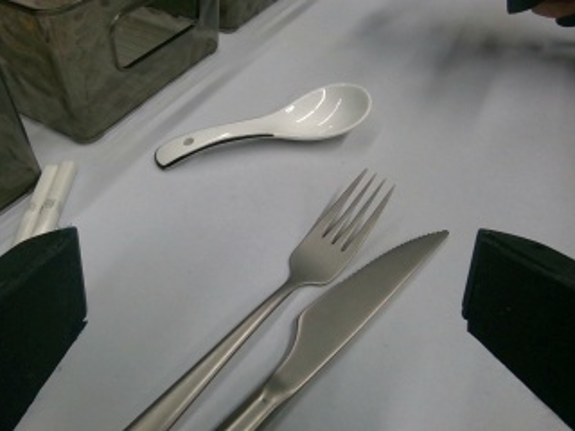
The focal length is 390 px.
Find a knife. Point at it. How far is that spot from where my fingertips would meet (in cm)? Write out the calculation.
Where the fingertips would meet: at (274, 238), depth ≈ 11.2 cm
Knife: at (345, 307), depth ≈ 16.7 cm
Ahead = object depth − fingertip depth = 16.7 − 11.2 = 5.5 cm
Right of the fingertips ≈ 3.6 cm
Down from the fingertips ≈ 3.3 cm
Total distance = √(ahead² + right² + down²) = √(5.5² + 3.6² + 3.3²) = 7.4 cm
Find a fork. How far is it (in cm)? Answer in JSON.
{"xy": [327, 248], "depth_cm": 18.8}
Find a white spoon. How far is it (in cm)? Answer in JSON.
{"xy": [322, 115], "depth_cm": 24.5}
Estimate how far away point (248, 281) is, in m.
0.176
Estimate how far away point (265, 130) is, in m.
0.231
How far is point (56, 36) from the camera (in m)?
0.180
